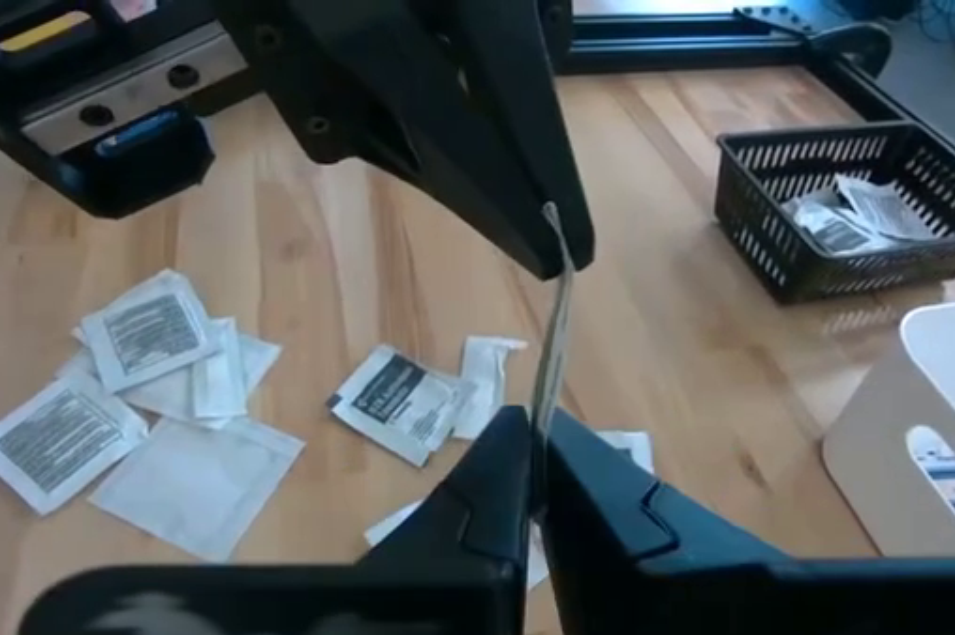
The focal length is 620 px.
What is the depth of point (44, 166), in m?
0.128
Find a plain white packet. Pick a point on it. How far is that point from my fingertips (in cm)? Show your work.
Where the fingertips would meet: pixel (544, 438), depth: about 10.9 cm
Plain white packet: pixel (190, 487), depth: about 25.4 cm
Ahead = object depth - fingertip depth = 25.4 - 10.9 = 14.5 cm
Right of the fingertips: about -13.3 cm
Down from the fingertips: about 4.6 cm
Distance = sqrt(ahead^2 + right^2 + down^2) = sqrt(14.5^2 + (-13.3)^2 + 4.6^2) = 20.2 cm
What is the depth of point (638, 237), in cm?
38.6
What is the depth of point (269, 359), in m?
0.300
